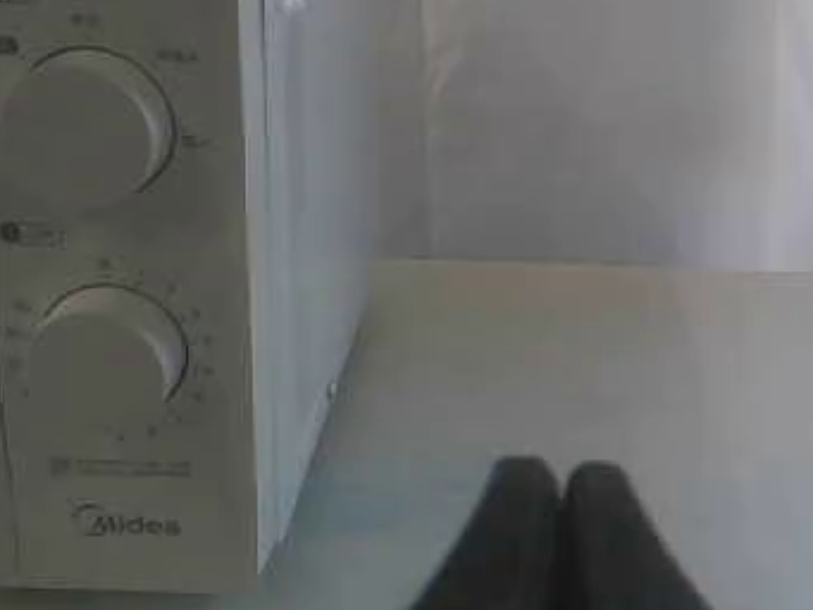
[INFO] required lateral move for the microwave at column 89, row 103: Left
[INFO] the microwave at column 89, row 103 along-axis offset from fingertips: 226 mm
